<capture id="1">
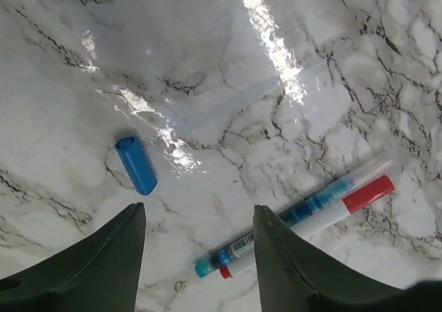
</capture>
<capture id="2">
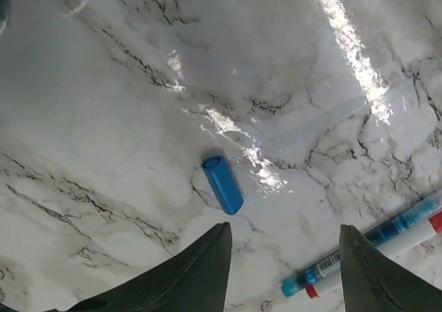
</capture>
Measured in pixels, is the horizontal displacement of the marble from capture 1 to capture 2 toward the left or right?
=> Right
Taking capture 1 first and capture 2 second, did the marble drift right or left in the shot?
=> Right
